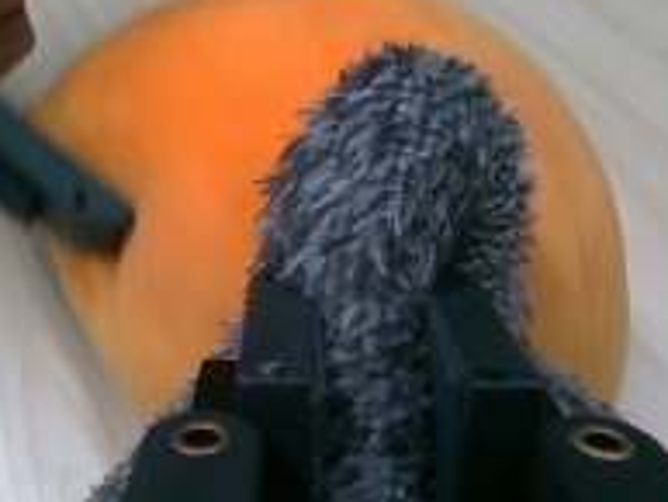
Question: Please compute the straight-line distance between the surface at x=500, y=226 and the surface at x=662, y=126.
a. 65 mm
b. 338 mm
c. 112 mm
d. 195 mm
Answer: d

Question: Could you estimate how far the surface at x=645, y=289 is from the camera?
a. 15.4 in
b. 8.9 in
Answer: b

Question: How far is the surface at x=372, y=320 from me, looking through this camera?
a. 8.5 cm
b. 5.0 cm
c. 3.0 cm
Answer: a

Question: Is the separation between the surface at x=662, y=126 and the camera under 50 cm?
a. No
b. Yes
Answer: b

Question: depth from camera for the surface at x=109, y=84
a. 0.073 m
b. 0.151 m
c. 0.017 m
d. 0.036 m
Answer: b

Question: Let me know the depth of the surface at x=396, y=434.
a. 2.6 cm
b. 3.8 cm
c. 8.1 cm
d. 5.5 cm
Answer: c

